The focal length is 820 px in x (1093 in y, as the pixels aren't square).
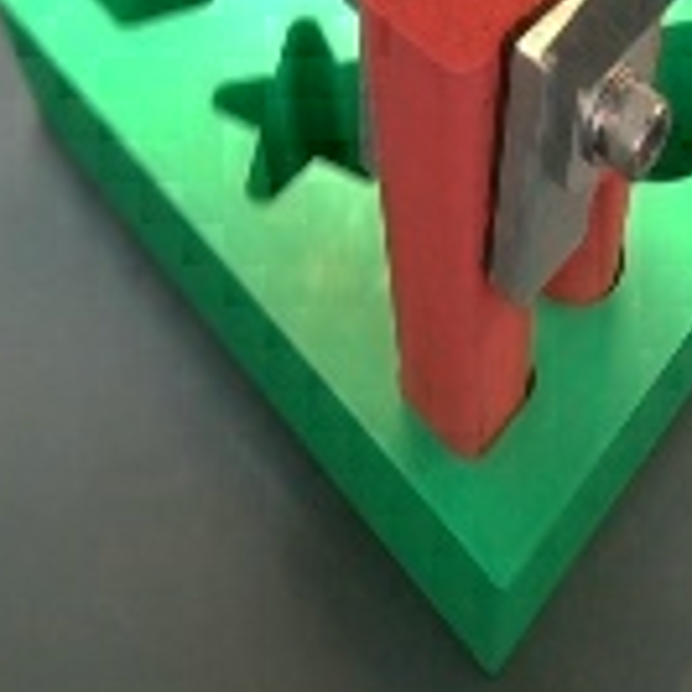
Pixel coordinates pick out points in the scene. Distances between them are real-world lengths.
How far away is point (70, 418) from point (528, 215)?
0.179m

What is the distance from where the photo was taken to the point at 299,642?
0.223 meters

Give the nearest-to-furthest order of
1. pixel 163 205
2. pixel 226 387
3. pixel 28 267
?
1. pixel 163 205
2. pixel 226 387
3. pixel 28 267

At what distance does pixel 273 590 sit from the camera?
23.0cm

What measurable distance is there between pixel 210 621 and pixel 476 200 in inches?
5.40

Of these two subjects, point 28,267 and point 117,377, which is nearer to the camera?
point 117,377

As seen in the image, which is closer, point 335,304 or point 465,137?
point 465,137

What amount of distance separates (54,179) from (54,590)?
0.393 ft

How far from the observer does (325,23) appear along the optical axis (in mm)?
251

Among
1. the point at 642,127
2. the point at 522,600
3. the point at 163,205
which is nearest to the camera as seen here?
the point at 642,127

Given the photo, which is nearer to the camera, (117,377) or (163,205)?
(163,205)

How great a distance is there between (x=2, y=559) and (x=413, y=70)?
182mm

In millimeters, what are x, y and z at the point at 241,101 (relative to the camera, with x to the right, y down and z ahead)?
(-31, -55, 249)

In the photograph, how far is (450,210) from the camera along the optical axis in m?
0.130

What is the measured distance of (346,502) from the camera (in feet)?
0.782

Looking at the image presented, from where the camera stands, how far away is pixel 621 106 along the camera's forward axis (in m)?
0.105

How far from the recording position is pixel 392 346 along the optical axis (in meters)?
0.201

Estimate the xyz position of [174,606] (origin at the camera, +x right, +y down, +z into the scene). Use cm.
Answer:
(-4.7, 5.4, 23.1)

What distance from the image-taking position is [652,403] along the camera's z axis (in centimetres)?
19.7

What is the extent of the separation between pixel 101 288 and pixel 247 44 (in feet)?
0.265

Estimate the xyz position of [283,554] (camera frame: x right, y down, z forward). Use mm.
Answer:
(-17, 44, 234)

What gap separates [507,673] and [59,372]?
156 millimetres

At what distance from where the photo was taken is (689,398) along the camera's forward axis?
241 millimetres
